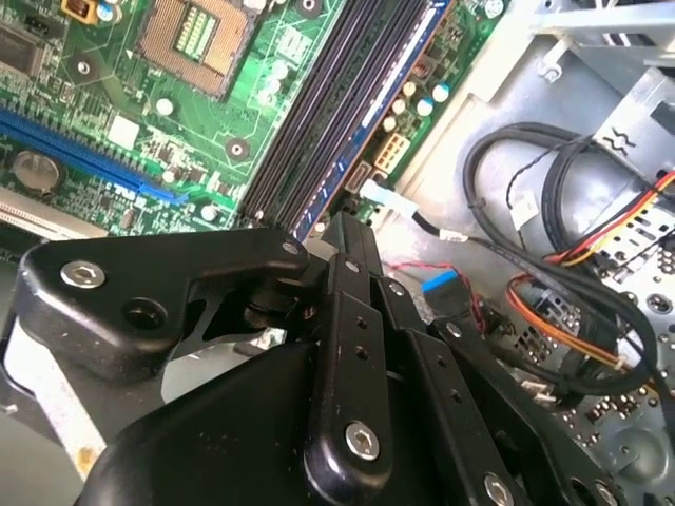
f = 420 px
**Question:** Is the gap between the camera and the point at (x=355, y=390) smaller than 1.5 in? (Y/N)
**Answer:** N

**Question:** What's the depth of the point at (x=544, y=146) in this frame?
**Answer:** about 9.1 in

**Question:** camera to the point at (x=497, y=242) distance pls
**Answer:** about 9.8 in

**Question:** What distance is there between the point at (x=246, y=238) and the point at (x=550, y=368)?
**Answer:** about 8.6 in

**Question:** Quick one: depth of the point at (x=246, y=238)?
**Answer:** about 4.2 in

**Question:** closer to camera: the point at (x=550, y=368) or the point at (x=320, y=134)?
**Answer:** the point at (x=320, y=134)

